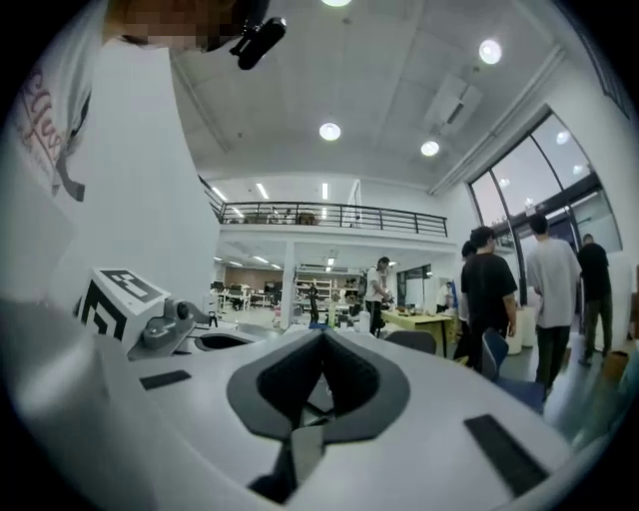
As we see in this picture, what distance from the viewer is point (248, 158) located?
14.980ft

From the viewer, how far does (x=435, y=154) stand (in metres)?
3.657

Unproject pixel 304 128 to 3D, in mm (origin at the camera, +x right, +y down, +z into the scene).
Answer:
(-588, -3975, 3843)

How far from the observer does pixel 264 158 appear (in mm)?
4562

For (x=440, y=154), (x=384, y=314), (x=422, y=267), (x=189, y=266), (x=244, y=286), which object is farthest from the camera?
(x=244, y=286)

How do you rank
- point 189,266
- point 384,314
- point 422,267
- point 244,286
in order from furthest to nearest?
point 244,286 > point 422,267 > point 384,314 > point 189,266

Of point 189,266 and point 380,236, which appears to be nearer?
point 189,266

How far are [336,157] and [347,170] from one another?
0.581 m

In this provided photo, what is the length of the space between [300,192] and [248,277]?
4.849m

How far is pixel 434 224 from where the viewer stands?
437.9 cm

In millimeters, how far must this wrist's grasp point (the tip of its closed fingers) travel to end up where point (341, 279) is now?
4731

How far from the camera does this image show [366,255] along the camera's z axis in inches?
198.54

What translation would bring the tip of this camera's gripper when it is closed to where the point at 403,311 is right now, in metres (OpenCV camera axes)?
(1.334, 0.867, 2.113)

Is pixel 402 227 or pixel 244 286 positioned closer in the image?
pixel 402 227

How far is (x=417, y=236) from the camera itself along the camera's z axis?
158.77 inches

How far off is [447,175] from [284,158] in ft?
17.918

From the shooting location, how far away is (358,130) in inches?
146.36

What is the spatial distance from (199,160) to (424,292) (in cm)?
1050.0

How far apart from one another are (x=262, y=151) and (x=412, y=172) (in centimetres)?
540.9

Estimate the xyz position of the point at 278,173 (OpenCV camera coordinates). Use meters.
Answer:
(-1.543, -2.852, 4.693)

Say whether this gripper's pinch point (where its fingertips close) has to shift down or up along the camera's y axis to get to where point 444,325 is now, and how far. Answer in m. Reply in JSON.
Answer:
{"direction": "down", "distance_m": 0.899}

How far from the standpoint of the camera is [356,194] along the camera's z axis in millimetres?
5273

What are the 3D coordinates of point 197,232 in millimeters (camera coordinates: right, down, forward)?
(-1773, -337, 1753)

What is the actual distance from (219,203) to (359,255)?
532.9 centimetres

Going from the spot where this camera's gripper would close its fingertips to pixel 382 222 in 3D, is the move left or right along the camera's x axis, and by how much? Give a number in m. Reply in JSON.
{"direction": "right", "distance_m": 1.874}

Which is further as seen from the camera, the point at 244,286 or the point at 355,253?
the point at 244,286

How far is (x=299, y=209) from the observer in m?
4.636
